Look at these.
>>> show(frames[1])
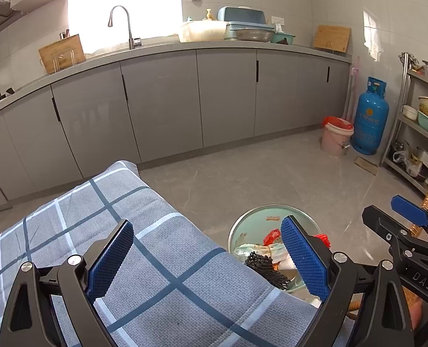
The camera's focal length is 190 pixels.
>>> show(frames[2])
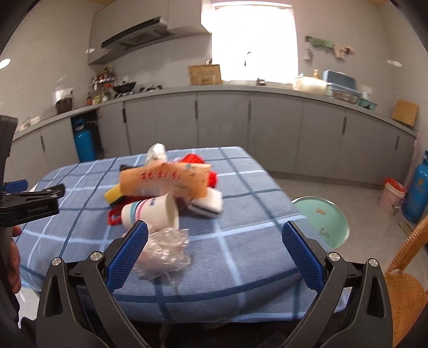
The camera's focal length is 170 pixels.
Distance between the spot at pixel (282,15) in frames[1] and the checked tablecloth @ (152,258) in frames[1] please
223.5 cm
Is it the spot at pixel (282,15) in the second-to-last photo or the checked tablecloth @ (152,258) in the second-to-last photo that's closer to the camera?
The checked tablecloth @ (152,258) in the second-to-last photo
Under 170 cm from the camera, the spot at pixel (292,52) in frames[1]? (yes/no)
Yes
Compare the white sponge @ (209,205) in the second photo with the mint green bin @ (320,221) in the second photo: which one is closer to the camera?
The white sponge
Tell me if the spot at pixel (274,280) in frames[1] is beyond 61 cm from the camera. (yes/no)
No
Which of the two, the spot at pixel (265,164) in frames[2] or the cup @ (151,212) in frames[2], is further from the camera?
The spot at pixel (265,164) in frames[2]
